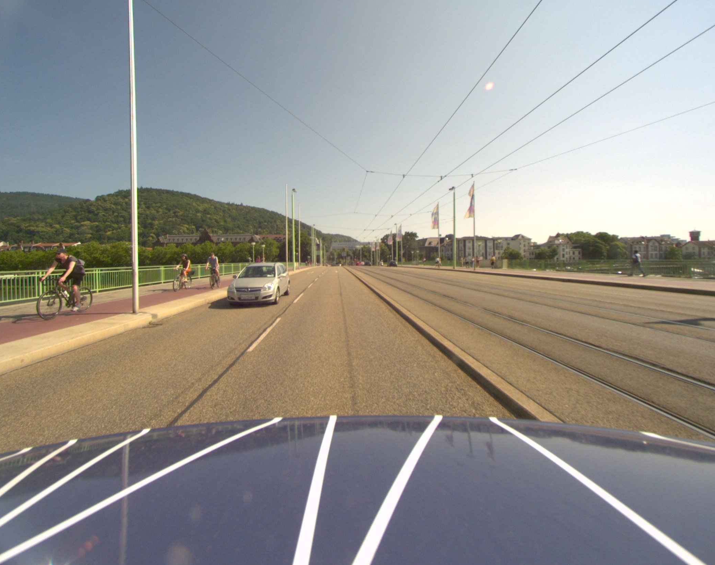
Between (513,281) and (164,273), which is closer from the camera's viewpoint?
(164,273)

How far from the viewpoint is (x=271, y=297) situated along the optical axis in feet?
33.6

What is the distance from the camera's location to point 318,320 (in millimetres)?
8529

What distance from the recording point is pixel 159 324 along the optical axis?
8.10 meters

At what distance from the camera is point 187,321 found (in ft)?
28.6

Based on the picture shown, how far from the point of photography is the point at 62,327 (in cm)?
682

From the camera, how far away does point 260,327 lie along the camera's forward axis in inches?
307

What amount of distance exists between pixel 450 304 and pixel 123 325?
928cm

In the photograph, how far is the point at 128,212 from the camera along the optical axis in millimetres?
7667

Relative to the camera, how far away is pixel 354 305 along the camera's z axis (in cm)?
1113

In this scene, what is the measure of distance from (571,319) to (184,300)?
12226 millimetres

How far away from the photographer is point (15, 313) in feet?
27.4

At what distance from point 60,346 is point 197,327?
2809 millimetres

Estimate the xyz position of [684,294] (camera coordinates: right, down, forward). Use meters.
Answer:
(13.74, 0.45, 14.37)

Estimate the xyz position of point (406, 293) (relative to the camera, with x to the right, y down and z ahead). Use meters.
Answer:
(2.01, 0.45, 13.58)

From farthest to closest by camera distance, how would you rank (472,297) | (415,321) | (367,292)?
(367,292) > (472,297) > (415,321)

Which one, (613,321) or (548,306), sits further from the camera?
(548,306)

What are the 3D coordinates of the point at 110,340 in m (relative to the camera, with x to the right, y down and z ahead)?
(-5.26, 1.23, 6.32)

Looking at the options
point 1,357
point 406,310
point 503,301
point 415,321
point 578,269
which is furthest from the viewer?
point 578,269

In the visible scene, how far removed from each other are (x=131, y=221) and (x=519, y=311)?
35.5ft

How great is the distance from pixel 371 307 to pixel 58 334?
796 cm

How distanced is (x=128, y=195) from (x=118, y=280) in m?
8.05

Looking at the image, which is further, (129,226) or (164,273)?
(164,273)
